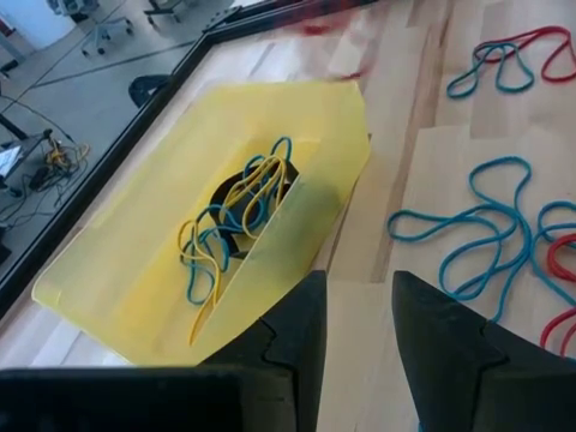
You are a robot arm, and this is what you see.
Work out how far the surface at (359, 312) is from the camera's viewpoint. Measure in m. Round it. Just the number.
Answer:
0.25
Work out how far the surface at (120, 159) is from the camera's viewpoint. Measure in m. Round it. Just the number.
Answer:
0.55
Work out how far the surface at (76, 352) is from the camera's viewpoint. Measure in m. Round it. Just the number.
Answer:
0.36
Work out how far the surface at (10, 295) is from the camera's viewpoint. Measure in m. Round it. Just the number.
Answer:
0.44
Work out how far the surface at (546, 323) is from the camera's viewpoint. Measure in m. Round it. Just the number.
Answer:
0.20
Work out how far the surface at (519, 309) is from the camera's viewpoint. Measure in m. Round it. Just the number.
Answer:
0.21
